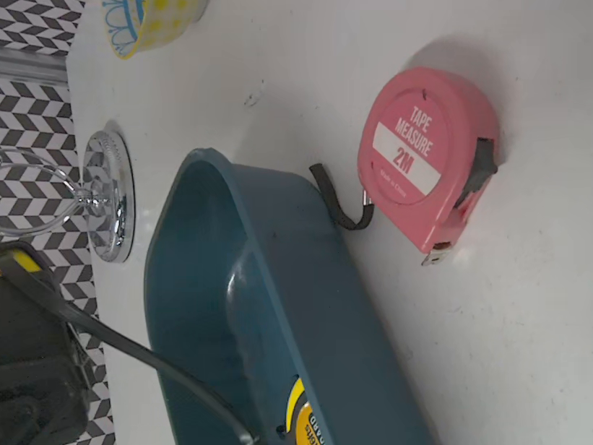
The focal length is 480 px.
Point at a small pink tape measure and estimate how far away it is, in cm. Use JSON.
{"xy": [428, 148], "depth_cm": 18.3}
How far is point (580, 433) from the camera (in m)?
0.168
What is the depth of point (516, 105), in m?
0.176
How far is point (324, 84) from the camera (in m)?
0.257
